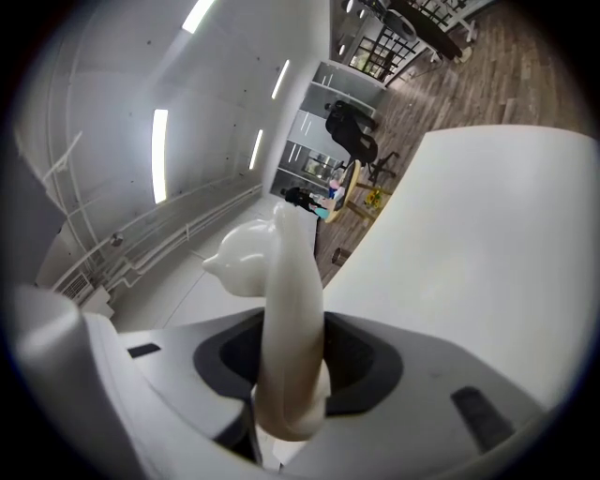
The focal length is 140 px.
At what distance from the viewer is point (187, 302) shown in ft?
5.944

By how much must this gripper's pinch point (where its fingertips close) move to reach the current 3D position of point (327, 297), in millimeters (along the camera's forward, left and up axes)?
(376, -110, -160)

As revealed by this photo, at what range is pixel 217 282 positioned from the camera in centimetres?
231.9

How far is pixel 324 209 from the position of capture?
124.9 centimetres

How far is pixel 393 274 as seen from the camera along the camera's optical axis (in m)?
0.246

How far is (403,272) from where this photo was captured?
223 millimetres

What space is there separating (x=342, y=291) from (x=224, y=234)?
3.502 meters

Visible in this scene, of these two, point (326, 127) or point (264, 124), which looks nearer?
point (326, 127)

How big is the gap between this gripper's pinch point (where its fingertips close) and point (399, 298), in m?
0.216

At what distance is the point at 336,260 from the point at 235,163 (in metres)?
4.814

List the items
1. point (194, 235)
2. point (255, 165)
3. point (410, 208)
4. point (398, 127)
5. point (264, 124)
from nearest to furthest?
point (410, 208)
point (398, 127)
point (194, 235)
point (264, 124)
point (255, 165)

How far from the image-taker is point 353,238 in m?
2.166

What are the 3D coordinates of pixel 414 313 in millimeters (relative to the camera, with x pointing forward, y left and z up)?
(165, -177, -115)

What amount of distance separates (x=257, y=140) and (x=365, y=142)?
337.0cm

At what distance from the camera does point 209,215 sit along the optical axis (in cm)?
290.8

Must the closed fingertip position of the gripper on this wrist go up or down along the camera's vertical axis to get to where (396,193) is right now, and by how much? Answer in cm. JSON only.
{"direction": "up", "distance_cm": 17.4}

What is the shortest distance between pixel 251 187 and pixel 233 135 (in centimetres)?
188.5

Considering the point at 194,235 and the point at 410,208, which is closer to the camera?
the point at 410,208

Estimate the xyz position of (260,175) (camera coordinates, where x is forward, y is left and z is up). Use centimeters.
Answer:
(529.9, 156.8, 253.1)

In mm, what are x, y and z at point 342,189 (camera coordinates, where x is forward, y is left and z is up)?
(955, -310, 349)

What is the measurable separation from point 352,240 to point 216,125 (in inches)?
165.16

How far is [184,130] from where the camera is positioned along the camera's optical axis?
1.974 metres

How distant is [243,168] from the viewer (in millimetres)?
5031

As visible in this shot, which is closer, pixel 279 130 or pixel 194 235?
pixel 194 235

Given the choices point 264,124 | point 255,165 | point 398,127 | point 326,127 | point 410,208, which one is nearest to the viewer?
point 410,208

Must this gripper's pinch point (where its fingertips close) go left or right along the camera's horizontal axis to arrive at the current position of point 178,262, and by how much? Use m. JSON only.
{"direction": "left", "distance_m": 2.333}

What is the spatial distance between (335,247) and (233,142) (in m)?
4.402
